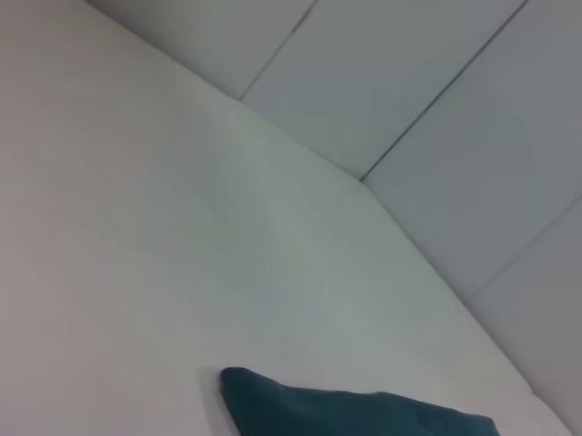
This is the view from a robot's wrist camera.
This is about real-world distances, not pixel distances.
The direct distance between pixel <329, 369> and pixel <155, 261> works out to 16.3 cm.
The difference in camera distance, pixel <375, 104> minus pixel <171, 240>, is 71.0 cm.
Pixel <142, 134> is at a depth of 55.6 cm.
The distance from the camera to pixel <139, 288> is 34.7 cm.
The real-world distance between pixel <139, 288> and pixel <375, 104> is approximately 88.1 cm.
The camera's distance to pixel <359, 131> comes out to 116.6 cm.
